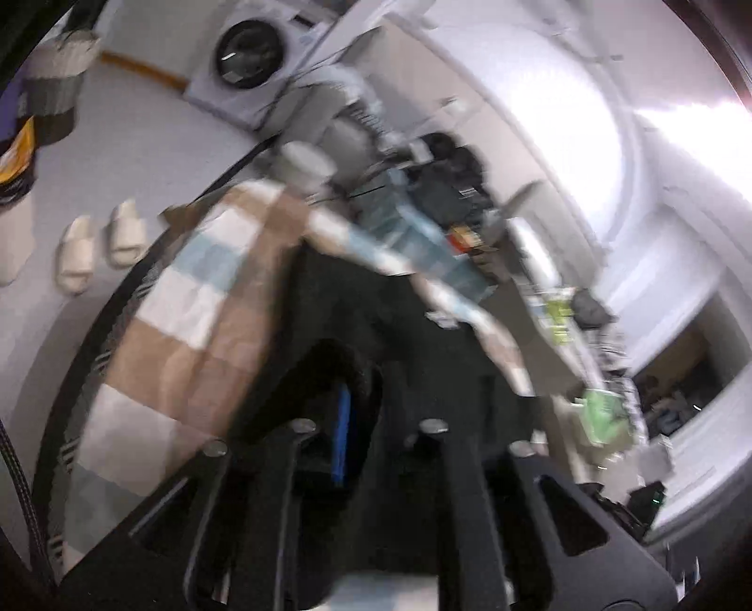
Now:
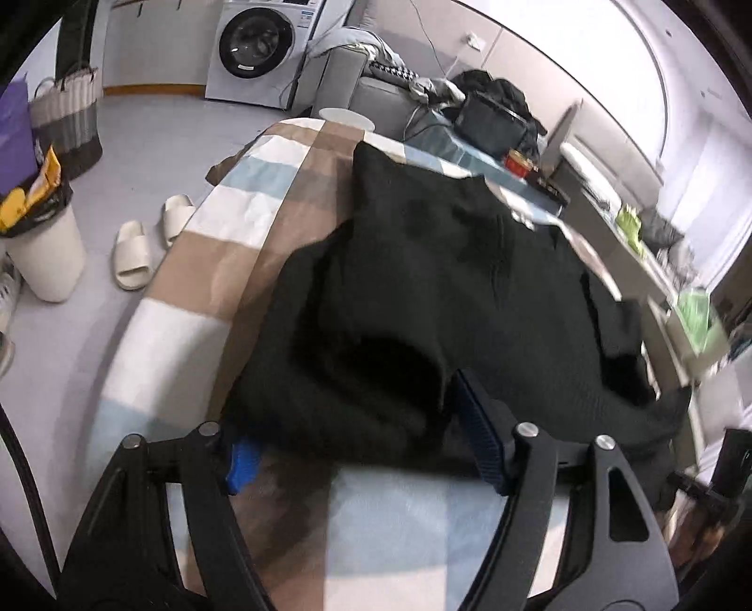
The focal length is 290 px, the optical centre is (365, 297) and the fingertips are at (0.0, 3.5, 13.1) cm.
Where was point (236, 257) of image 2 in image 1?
[180, 356]
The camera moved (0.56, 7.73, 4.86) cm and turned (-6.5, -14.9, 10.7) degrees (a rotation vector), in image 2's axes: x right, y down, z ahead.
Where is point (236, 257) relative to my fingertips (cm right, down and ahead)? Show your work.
In image 1: (180, 356)
Lens distortion: too large to triangulate
Estimated depth ≈ 19.8 cm
Right of the camera ≈ -9.6 cm
Down from the camera ≈ -2.9 cm
Offset = (right, down, depth) - fingertips = (-9.6, -2.9, 19.8) - (0.0, 3.5, 13.1) = (-9.6, -6.4, 6.7) cm
Between the fingers? no
